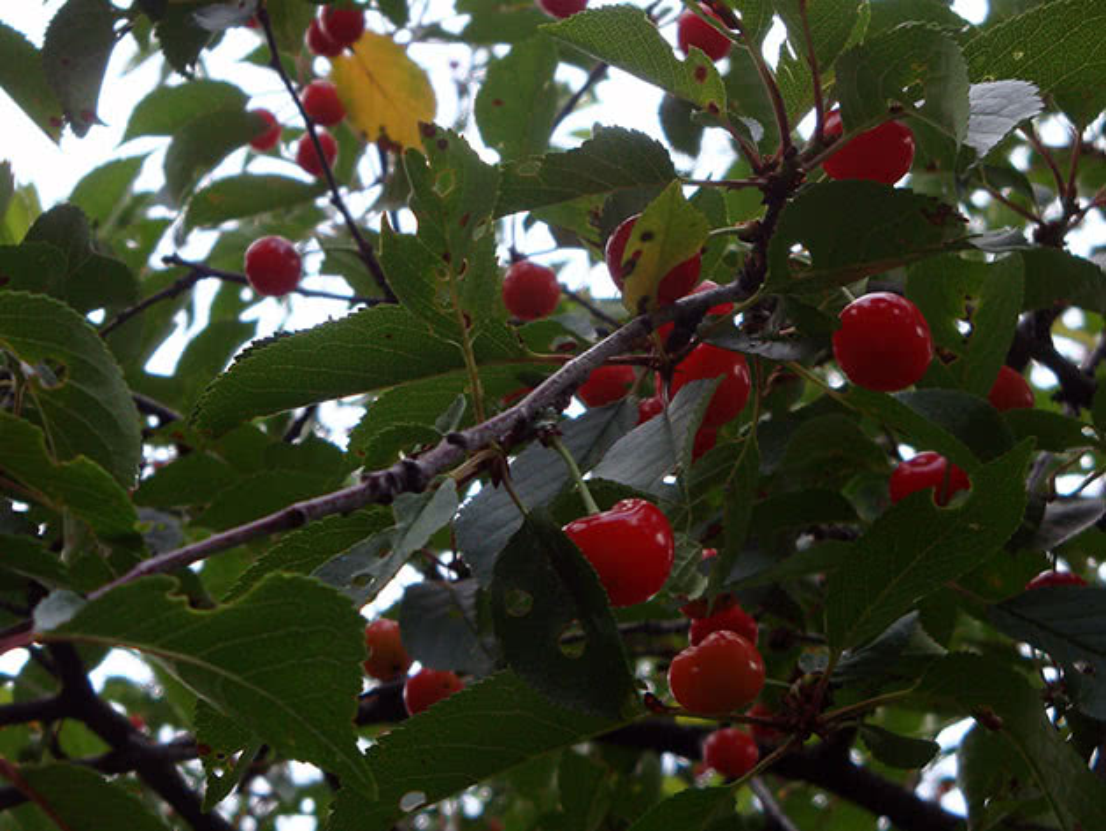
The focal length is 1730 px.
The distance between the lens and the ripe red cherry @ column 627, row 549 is 31 centimeters.
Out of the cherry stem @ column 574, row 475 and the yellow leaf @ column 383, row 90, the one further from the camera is the yellow leaf.
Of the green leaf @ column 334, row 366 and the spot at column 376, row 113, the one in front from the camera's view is the green leaf @ column 334, row 366.
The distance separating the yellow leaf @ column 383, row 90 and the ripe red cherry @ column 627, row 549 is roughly 32 centimeters.
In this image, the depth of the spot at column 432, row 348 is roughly 34 centimeters.
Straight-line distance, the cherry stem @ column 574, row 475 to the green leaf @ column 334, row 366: 5 centimeters.
